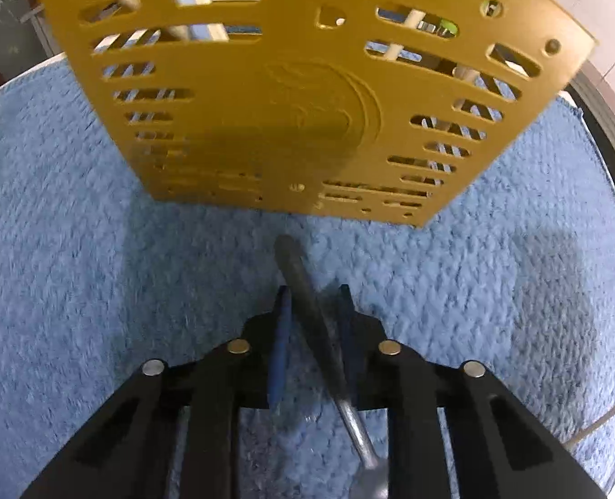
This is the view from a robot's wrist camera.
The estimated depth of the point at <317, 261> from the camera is 13cm.
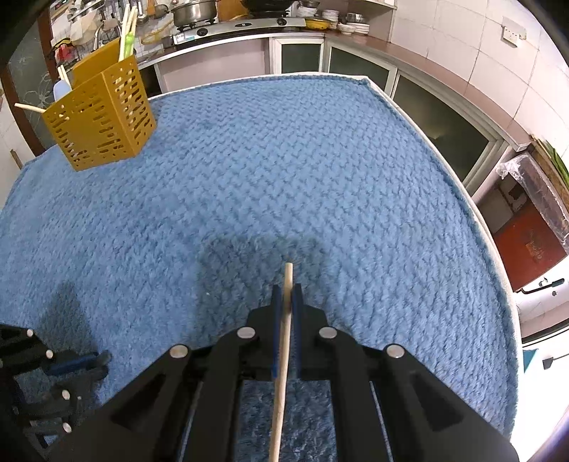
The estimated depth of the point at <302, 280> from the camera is 15cm.
